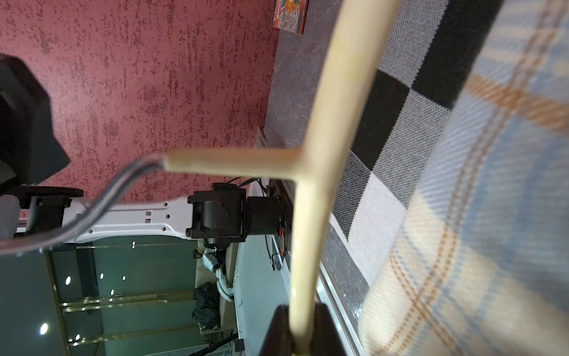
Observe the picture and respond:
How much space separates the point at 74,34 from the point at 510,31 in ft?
2.331

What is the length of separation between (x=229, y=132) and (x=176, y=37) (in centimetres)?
23.3

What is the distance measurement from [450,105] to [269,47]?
22.10 inches

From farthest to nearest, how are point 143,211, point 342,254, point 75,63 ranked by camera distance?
point 75,63, point 143,211, point 342,254

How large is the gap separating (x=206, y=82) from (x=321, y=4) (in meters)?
0.365

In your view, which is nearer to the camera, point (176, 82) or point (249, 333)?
point (176, 82)

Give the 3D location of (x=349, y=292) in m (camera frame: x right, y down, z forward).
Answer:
(0.069, 0.110, 0.279)

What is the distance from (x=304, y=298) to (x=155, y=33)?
2.161 feet

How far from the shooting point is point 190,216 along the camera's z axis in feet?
1.365

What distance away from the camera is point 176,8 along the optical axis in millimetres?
565

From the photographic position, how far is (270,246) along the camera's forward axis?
1.775 feet

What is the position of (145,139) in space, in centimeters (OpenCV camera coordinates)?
(-34.0, -8.9, 67.6)

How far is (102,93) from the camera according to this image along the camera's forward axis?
0.608 meters

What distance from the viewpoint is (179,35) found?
589 millimetres

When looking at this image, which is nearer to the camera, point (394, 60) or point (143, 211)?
point (394, 60)

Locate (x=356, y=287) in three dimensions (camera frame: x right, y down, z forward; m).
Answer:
(0.073, 0.101, 0.267)

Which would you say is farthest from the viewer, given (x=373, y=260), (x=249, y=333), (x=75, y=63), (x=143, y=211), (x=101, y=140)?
(x=249, y=333)

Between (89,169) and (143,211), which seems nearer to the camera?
(143,211)

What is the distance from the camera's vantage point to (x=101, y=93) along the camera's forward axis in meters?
0.608

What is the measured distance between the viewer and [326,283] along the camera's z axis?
0.330 meters

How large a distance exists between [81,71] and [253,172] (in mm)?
702

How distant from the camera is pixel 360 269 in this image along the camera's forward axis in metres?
0.261

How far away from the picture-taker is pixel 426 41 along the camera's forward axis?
0.178 meters
